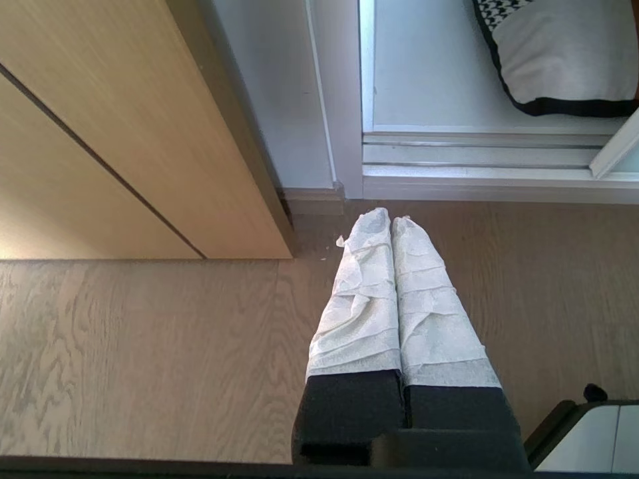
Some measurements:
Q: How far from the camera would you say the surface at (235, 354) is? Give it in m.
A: Estimated at 0.744 m.
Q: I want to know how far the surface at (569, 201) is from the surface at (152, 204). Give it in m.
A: Estimated: 0.714 m.
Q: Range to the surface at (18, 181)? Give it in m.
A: Estimated at 0.539 m.
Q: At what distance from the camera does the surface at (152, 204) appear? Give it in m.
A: Looks like 0.582 m.
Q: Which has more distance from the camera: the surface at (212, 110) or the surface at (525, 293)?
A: The surface at (525, 293) is further away.
